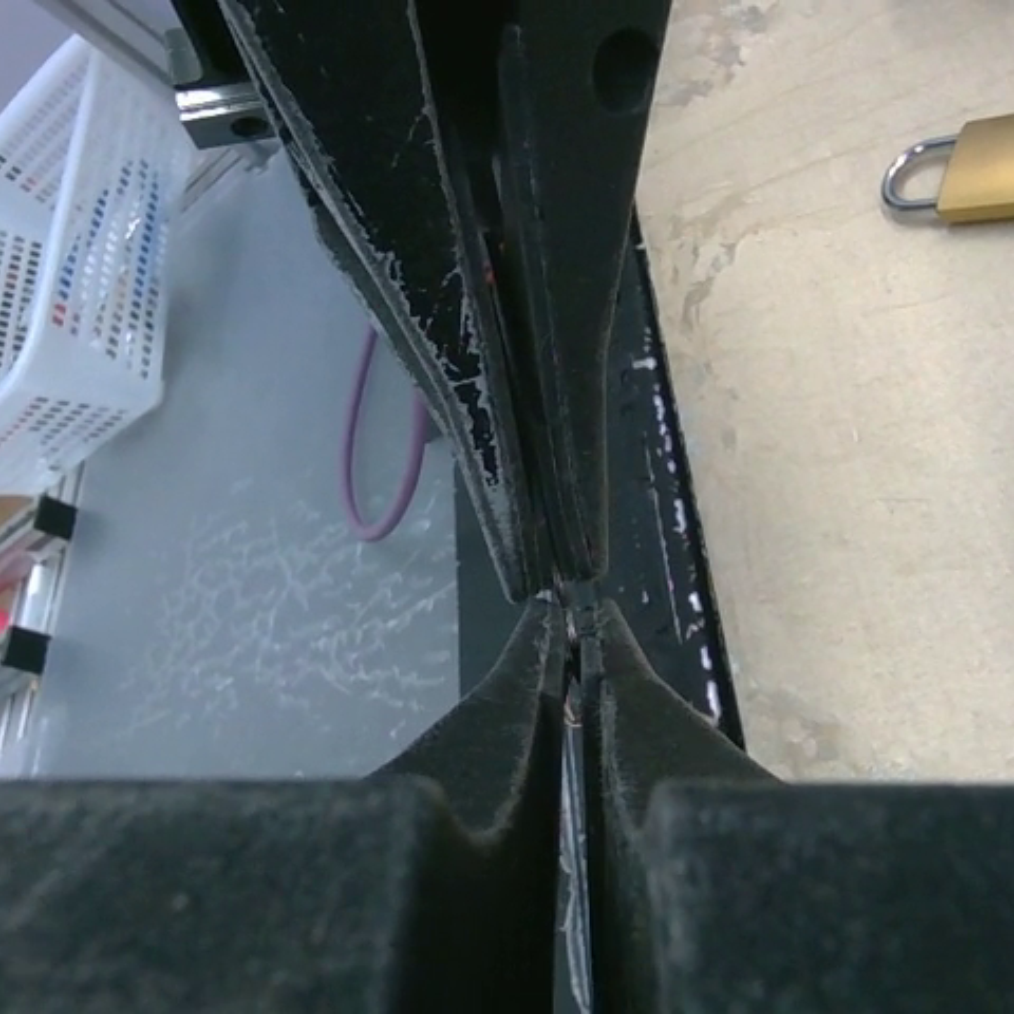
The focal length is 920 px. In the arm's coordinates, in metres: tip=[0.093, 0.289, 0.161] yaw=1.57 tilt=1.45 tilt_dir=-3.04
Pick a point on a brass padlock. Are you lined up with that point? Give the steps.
Brass padlock: pixel (1004, 146)
Going straight down, the gripper lands at: (573, 615)
Offset right in the image ≈ 0.071 m
Offset up in the image ≈ 0.192 m
Image right, in the arm's axes = (cos(yaw), sin(yaw)) = (cos(1.57), sin(1.57)) = (0.001, 1.000)
Image up, in the arm's axes = (-sin(yaw), cos(yaw)) = (-1.000, 0.001)
Move = offset right * image right + offset up * image up = 0.071 * (0.001, 1.000) + 0.192 * (-1.000, 0.001) = (-0.192, 0.071) m
Goal = tip + move = (0.093, 0.289) + (-0.192, 0.071) = (-0.099, 0.360) m
Distance to move = sqrt((-0.192)^2 + 0.071^2) = 0.205 m
Lined up (within 0.02 m)? 0.205 >= 0.02, so no
